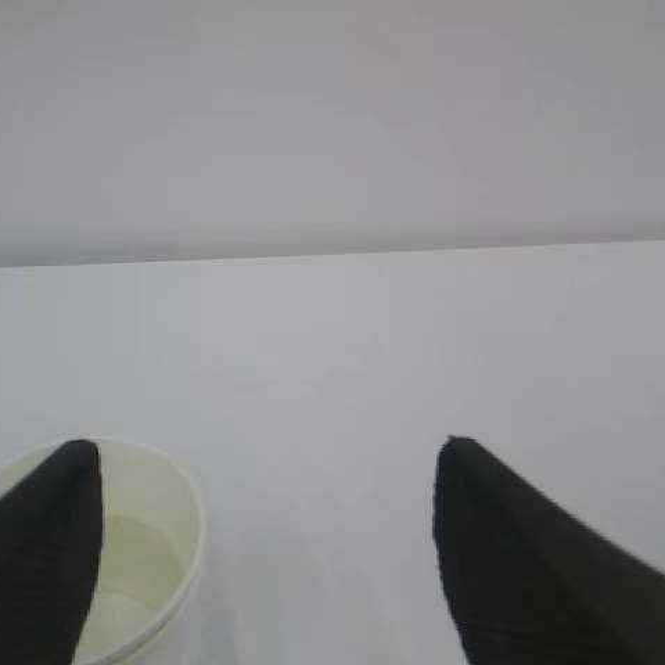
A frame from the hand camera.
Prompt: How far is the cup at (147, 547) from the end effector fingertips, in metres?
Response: That's about 0.115 m.

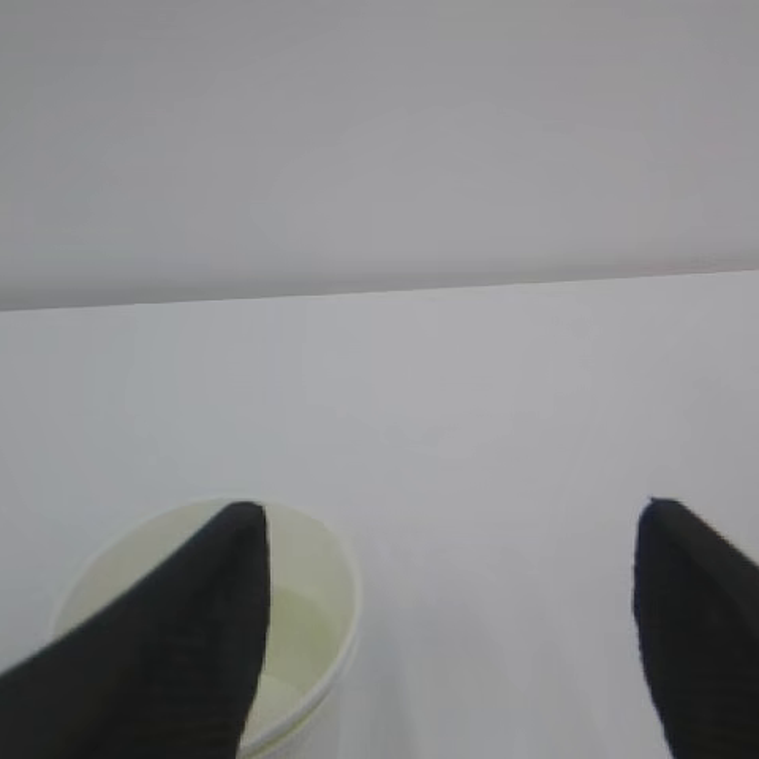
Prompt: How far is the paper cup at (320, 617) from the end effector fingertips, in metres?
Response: That's about 0.104 m.

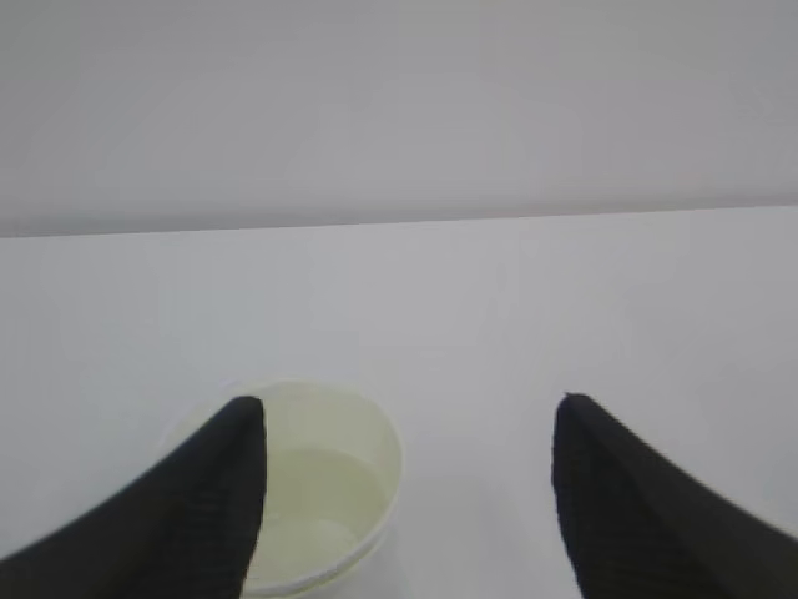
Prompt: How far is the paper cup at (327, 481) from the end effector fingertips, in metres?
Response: That's about 0.115 m.

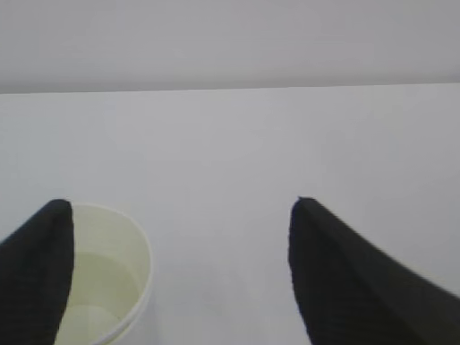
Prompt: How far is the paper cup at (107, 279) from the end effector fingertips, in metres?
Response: That's about 0.119 m.

